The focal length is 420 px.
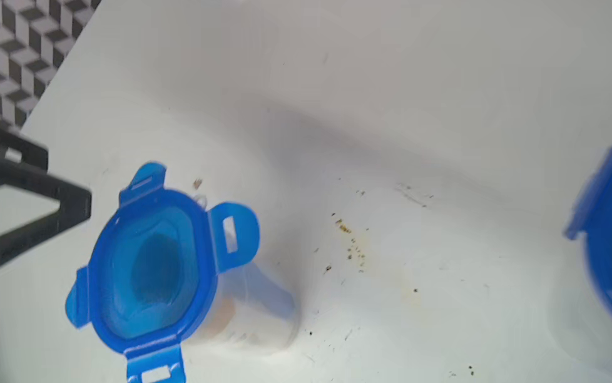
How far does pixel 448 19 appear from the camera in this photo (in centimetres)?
38.7

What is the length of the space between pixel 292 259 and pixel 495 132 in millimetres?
169

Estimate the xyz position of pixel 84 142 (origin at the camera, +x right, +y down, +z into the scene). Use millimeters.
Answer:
(-271, -56, 482)

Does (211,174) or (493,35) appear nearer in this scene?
(493,35)

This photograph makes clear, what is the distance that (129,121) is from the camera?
46.9 centimetres

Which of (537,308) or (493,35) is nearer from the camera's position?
(537,308)

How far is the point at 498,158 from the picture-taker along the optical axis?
1.075ft

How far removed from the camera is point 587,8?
354 mm

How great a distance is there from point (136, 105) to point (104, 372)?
0.28 meters

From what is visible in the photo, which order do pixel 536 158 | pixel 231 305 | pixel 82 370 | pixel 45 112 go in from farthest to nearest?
1. pixel 45 112
2. pixel 82 370
3. pixel 536 158
4. pixel 231 305

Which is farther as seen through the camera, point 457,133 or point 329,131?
point 329,131

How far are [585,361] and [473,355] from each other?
0.06 metres

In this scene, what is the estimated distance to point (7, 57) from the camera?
1.775 ft

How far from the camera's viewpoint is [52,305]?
40.5 cm

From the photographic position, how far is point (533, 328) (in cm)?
27.9

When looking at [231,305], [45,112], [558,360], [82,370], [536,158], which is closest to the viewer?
[231,305]

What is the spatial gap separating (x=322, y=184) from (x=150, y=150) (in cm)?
20.1

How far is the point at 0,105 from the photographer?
1.813 feet

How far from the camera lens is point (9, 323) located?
41.5cm

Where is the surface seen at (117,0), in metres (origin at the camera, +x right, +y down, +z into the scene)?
(-0.258, -0.241, 0.563)

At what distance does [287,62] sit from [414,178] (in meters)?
0.17

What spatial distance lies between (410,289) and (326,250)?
0.07 m

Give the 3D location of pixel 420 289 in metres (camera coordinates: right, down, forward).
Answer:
(0.077, 0.065, 0.307)
